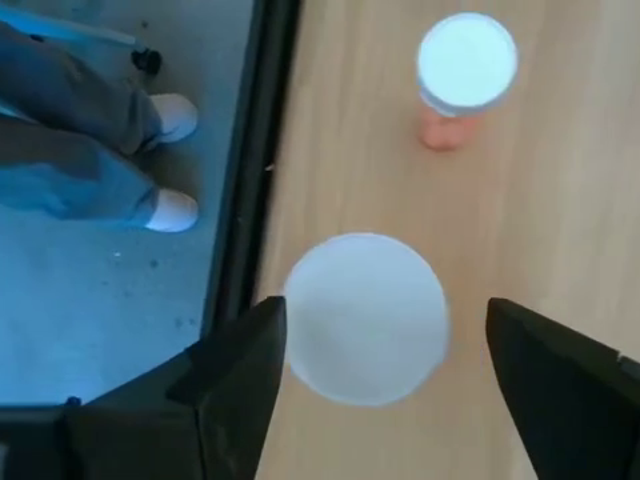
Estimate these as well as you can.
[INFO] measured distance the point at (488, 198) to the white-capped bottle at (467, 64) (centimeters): 7
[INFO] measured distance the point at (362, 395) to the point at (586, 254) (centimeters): 12
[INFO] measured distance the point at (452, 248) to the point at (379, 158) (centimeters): 5
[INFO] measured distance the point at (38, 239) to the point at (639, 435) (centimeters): 140
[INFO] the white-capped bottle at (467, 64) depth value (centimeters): 11
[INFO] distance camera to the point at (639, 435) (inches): 2
